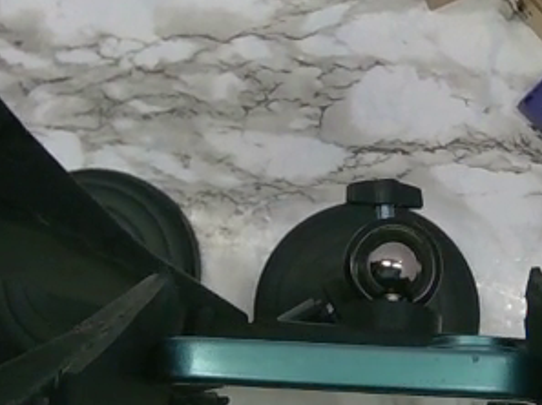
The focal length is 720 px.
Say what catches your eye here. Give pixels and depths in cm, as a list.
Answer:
- teal phone [416, 363]: 11.5 cm

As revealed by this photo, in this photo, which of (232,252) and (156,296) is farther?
(232,252)

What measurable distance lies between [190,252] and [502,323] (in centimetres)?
16.3

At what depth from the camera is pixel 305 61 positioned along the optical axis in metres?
0.396

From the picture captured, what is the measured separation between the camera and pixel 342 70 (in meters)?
0.393

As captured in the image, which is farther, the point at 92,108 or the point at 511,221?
the point at 92,108

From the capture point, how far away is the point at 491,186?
369 mm

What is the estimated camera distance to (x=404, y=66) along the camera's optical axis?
388 mm

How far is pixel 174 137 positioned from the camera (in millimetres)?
399

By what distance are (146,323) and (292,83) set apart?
0.281 m

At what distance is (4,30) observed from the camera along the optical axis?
0.425m

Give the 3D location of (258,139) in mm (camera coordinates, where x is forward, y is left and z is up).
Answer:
(392, 6, 34)

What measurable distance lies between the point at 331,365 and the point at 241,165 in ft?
0.911

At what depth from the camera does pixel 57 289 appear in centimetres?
20.0

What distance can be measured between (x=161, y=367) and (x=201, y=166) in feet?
0.886

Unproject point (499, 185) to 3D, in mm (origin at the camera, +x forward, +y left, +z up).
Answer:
(368, -121, 9)

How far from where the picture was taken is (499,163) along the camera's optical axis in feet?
1.215

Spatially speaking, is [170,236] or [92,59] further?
[92,59]
